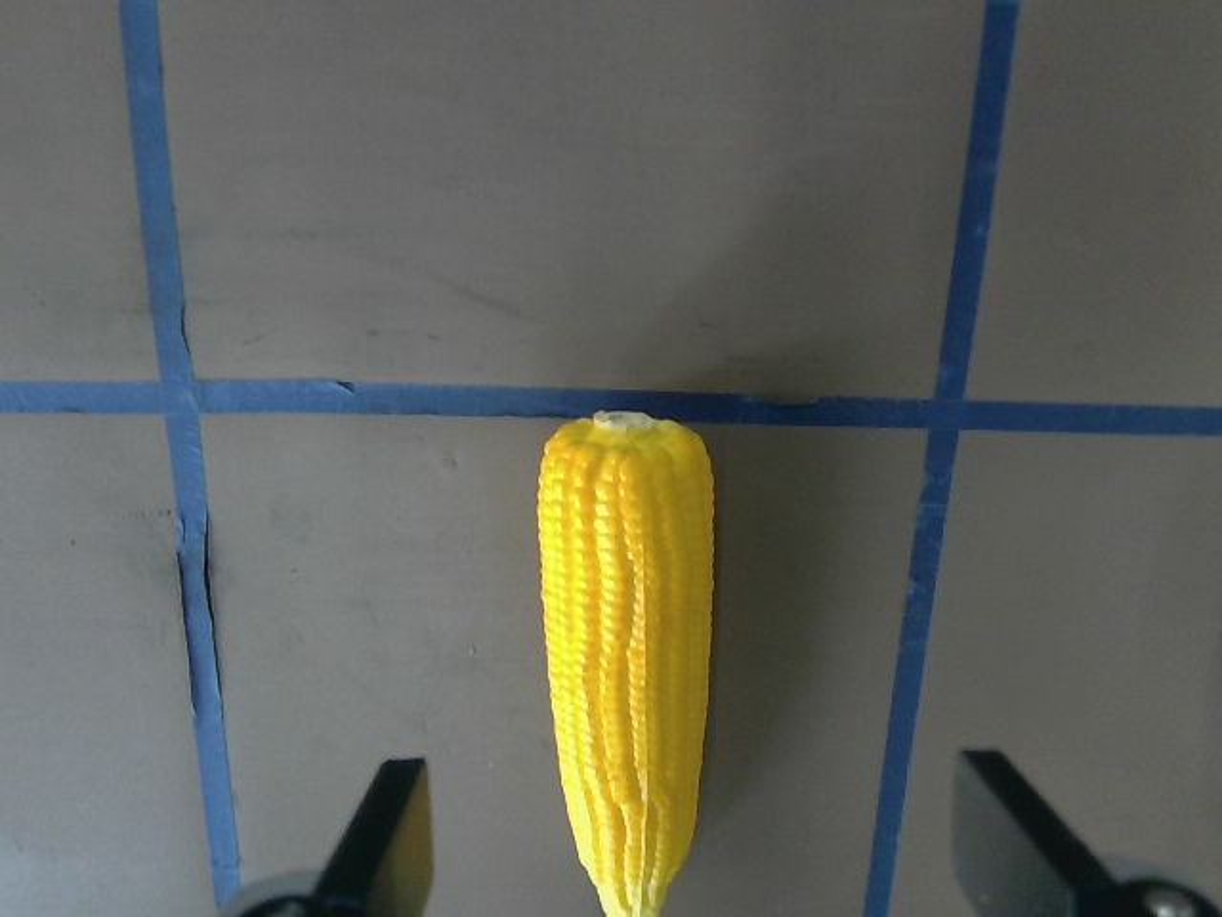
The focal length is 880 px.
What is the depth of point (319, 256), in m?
0.262
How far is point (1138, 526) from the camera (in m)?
0.295
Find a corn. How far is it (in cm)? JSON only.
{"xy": [625, 478], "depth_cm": 23.9}
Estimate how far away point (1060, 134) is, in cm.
26.0
